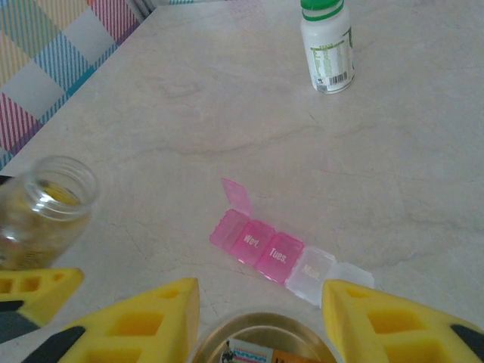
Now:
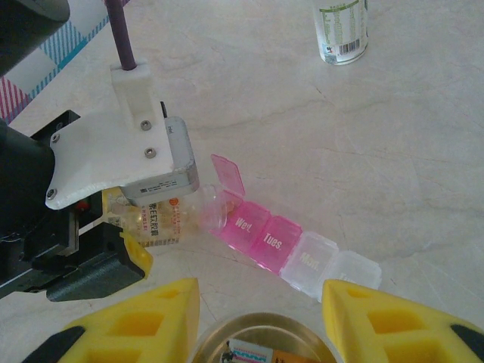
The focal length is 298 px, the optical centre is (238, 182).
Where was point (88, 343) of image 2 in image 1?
on the gripper
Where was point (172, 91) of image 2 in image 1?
[178, 117]
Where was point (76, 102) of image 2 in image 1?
[86, 127]
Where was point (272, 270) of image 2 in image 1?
[278, 281]
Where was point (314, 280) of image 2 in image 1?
[313, 288]
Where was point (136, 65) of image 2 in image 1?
moved
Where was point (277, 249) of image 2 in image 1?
[282, 262]
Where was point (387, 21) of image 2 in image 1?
[371, 54]
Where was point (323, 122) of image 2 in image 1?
[317, 146]
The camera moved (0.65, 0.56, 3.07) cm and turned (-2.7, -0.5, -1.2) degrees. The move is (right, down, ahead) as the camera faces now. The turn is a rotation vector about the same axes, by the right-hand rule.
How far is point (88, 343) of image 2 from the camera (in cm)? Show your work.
In image 1: it moves with the camera, so can't triangulate
Depth by eye ≈ 5.7 cm
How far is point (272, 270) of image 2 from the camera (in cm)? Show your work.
In image 1: (278, 281)
Lens distortion: small
With the camera's turn undone = (278, 281) rotated by (2.7, 0.5, 1.2) degrees = (278, 267)
Disparity in x = 278 - 272 = 6 px, too small to triangulate
Depth by eye ≈ 21.2 cm
